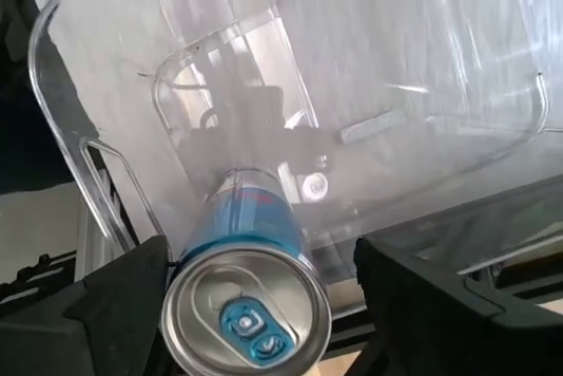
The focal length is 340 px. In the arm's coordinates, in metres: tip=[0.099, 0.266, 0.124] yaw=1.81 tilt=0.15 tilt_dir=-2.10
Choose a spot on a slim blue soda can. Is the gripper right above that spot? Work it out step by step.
Slim blue soda can: at (248, 311)
Spot straight below the gripper: (264, 248)
Error right in the image ≈ -0.004 m
Error up in the image ≈ -0.017 m
Image right, in the arm's axes = (cos(yaw), sin(yaw)) = (cos(1.81), sin(1.81)) = (-0.237, 0.972)
Image up, in the arm's axes = (-sin(yaw), cos(yaw)) = (-0.972, -0.237)
Move = error right × image right + error up × image up = -0.004 × (-0.237, 0.972) + (-0.017) × (-0.972, -0.237) = (0.017, 0.000) m
Target = tip + move = (0.099, 0.266) + (0.017, 0.000) = (0.116, 0.266) m
Length of the move = √(0.017² + 0.000²) = 0.017 m
Lined up (within 0.02 m)? 0.017 < 0.02, so yes
